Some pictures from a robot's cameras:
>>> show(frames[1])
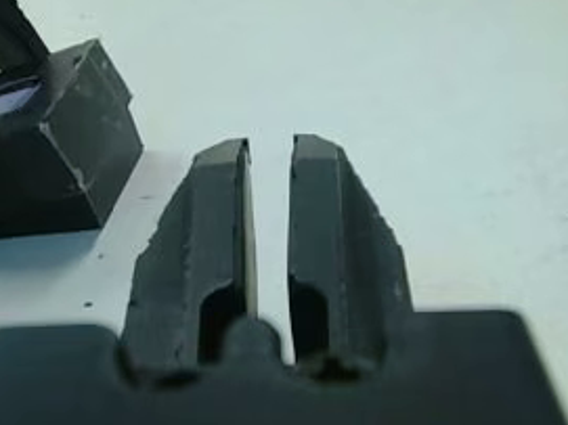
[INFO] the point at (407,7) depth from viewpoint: 31 cm.
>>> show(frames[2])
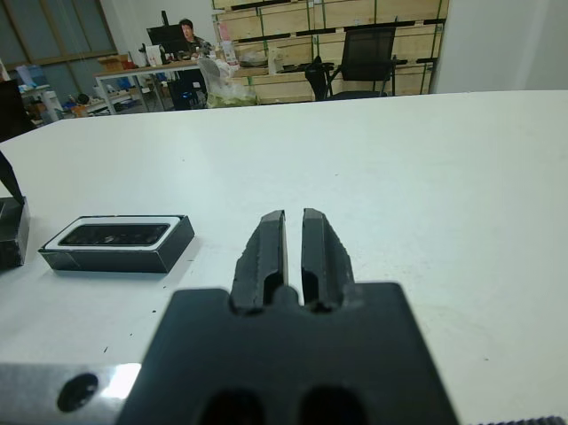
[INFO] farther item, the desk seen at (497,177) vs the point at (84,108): The point at (84,108).
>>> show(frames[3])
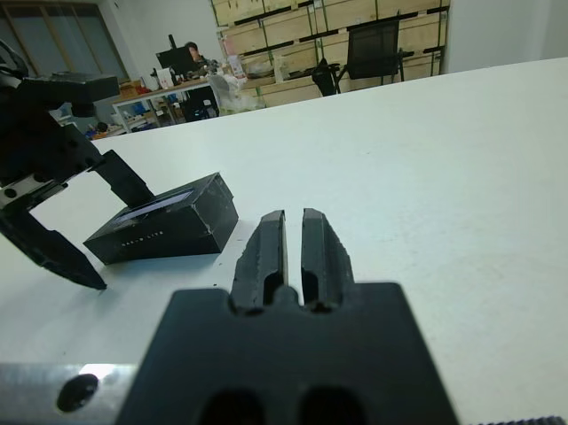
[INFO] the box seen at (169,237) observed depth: 21 cm.
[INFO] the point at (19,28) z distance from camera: 317 cm.
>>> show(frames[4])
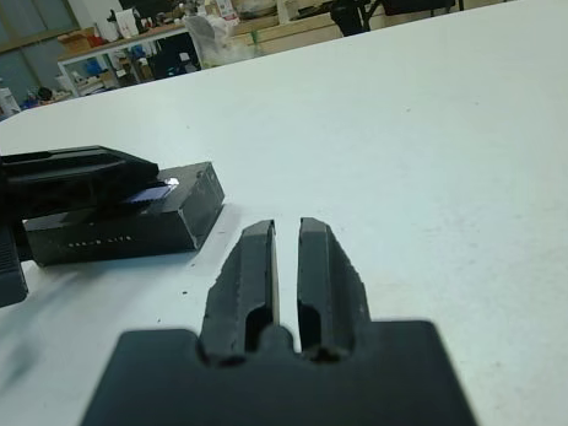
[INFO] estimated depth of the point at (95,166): 21 cm.
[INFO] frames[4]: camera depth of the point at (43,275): 23 cm.
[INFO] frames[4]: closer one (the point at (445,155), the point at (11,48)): The point at (445,155).
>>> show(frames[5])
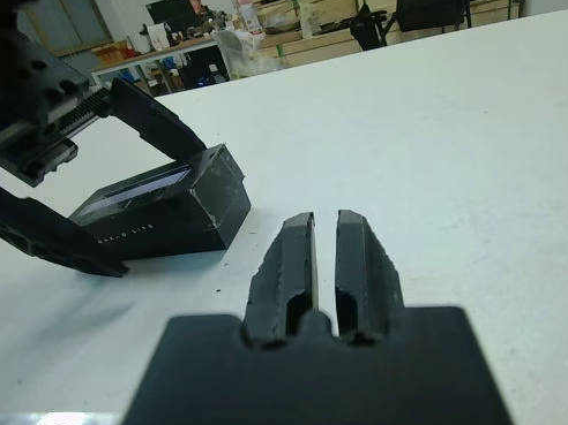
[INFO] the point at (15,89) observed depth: 18 cm.
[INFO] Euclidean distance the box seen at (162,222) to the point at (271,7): 300 cm.
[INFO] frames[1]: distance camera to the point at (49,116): 19 cm.
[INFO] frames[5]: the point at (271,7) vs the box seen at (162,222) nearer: The box seen at (162,222).
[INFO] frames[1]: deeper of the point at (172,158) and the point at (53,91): The point at (172,158).
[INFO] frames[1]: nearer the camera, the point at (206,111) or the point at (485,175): The point at (485,175).
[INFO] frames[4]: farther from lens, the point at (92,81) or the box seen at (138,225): The point at (92,81).
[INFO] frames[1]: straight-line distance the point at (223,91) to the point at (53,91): 9 cm.
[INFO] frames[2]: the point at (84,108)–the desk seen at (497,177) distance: 471 cm.
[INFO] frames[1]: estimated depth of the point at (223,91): 28 cm.
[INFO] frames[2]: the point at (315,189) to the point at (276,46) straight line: 275 cm.
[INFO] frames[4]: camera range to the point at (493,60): 36 cm.
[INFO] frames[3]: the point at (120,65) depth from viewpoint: 443 cm.
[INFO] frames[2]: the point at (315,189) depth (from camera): 30 cm.
